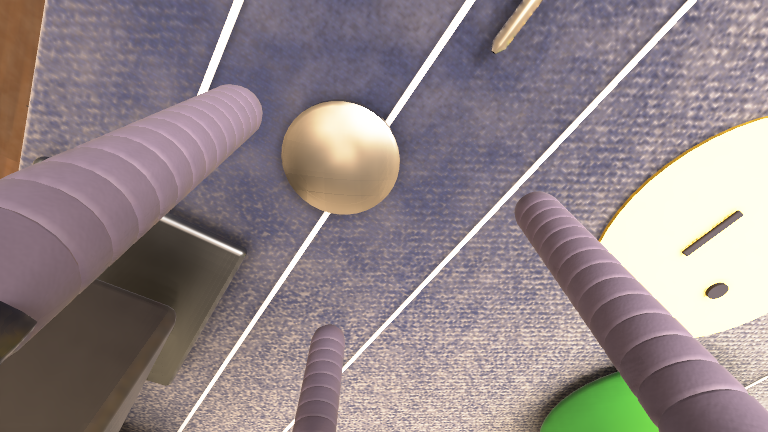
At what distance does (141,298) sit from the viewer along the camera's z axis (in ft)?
0.737

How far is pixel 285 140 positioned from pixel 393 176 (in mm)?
85

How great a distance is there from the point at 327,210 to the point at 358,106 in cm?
8.6

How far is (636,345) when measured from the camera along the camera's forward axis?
0.071 metres

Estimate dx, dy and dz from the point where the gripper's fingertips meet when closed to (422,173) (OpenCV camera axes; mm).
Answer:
(37, -40, 129)

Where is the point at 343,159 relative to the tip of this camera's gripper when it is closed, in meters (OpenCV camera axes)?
(-0.025, -0.048, 0.107)

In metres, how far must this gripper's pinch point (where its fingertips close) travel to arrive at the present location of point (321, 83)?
0.140

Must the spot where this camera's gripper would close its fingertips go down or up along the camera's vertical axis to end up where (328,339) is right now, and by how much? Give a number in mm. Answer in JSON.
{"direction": "down", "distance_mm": 54}

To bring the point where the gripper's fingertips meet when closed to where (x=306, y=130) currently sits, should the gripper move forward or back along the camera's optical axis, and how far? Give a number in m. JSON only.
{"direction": "forward", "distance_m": 0.097}

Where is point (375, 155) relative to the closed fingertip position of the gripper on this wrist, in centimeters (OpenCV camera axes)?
(-0.1, -5.0, 10.5)

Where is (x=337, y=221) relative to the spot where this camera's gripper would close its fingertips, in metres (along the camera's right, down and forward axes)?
(-0.035, 0.000, 0.148)

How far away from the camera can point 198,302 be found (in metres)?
0.306

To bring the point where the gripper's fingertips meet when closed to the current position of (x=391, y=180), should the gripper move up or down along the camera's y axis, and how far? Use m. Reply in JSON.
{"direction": "up", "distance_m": 0.033}

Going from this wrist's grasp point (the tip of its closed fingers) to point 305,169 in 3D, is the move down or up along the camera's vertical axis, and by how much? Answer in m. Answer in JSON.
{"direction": "up", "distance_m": 0.041}

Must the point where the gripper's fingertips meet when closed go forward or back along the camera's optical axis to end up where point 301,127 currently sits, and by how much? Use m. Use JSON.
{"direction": "forward", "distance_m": 0.096}

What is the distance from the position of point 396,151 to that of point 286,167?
8.5cm

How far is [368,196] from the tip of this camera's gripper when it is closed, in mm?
123

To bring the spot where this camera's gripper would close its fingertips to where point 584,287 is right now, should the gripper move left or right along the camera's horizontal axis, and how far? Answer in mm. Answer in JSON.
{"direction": "right", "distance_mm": 59}

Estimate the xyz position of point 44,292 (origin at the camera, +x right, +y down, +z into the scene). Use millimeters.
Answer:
(-39, 9, 37)

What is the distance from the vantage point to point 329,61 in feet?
0.739
